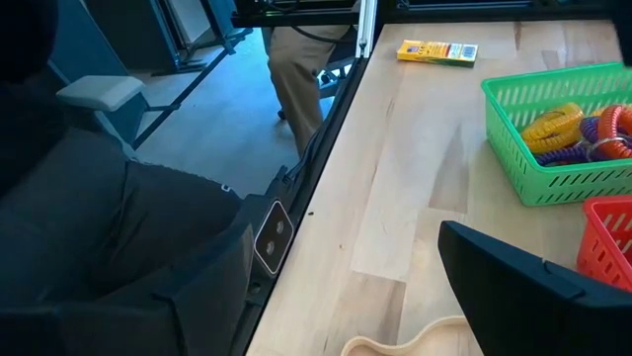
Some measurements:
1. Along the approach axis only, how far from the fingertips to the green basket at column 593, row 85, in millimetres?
192 mm.
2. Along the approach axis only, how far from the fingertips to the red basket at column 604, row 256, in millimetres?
55 mm.
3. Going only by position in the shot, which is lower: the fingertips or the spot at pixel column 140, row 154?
The fingertips.
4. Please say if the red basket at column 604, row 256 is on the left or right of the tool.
Right.
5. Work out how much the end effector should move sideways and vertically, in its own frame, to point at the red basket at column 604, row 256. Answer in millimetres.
Right: 147 mm; down: 48 mm.
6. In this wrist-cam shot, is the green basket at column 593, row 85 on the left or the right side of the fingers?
Right.
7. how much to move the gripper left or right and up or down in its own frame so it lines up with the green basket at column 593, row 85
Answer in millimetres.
Right: 226 mm; up: 34 mm.
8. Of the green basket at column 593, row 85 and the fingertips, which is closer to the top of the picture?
The green basket at column 593, row 85.
